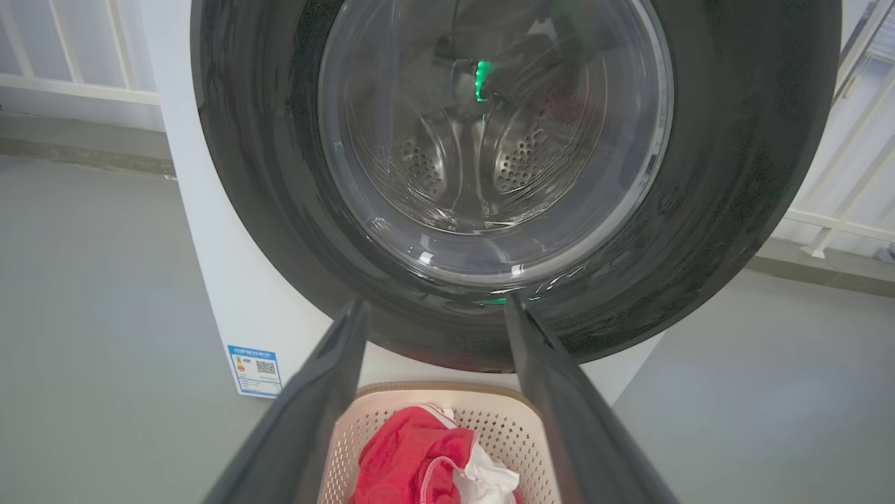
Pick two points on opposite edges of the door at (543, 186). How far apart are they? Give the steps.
Actual span ≈ 45.6 cm
Endpoints: (224, 186), (799, 186)
Span in pixels = 799 - 224 = 575 px
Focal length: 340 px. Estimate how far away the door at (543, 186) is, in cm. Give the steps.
Distance from the camera = focal length * actual span / span in pixels = 340 * 45.6 / 575 = 27.0 cm
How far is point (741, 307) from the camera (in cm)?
97.5
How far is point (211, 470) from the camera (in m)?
0.42
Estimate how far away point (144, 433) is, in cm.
43.4
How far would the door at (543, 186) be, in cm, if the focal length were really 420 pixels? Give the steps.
Distance from the camera = focal length * actual span / span in pixels = 420 * 45.6 / 575 = 33.3 cm
